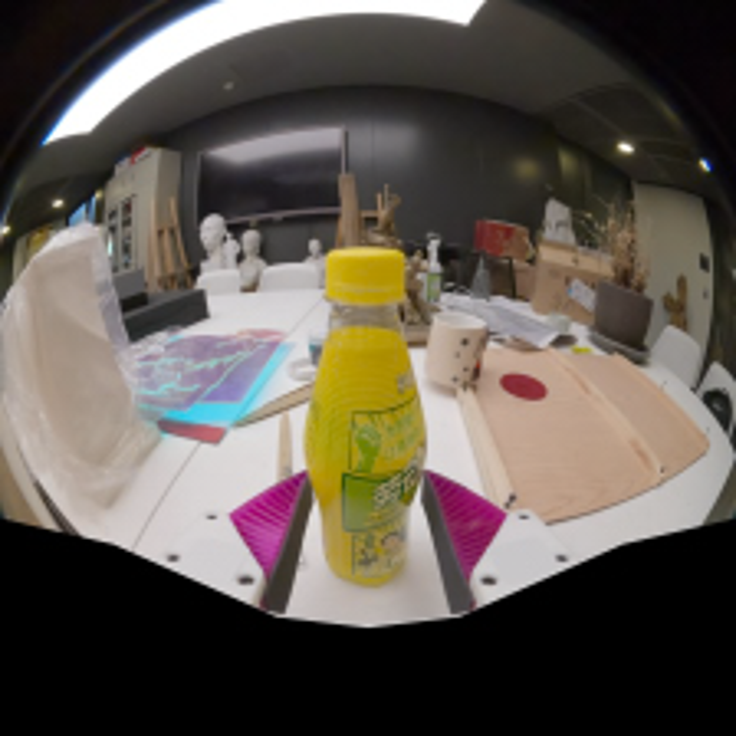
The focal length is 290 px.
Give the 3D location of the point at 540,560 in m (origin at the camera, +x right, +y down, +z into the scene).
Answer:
(0.057, 0.064, 0.065)

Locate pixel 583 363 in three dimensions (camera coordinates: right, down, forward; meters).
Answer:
(0.524, -0.010, 0.555)

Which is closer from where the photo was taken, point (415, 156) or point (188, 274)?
point (415, 156)

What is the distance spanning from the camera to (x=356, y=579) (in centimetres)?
16.4

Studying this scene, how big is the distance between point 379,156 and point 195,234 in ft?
6.513

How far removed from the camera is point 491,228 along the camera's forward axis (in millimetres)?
1948

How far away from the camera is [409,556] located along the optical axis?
0.201m

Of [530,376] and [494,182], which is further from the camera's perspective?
[494,182]

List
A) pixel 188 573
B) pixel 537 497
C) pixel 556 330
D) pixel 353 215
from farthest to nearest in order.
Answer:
pixel 556 330
pixel 353 215
pixel 537 497
pixel 188 573

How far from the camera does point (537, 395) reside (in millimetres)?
427

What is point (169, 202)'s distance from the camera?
6.591 feet

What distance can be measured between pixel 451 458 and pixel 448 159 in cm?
272.2

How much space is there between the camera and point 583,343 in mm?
691

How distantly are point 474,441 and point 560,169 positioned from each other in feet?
10.959

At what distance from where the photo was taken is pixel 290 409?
0.403 metres

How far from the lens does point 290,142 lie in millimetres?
1935

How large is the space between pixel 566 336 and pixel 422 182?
85.05 inches

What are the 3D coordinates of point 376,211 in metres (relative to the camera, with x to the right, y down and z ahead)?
(0.068, -1.361, 2.266)

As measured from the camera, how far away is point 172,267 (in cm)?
218.9

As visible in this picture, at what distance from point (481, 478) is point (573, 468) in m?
0.131

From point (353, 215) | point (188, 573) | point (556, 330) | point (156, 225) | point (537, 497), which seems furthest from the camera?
point (156, 225)

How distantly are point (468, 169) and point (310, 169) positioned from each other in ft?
4.711

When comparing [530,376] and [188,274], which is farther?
[188,274]
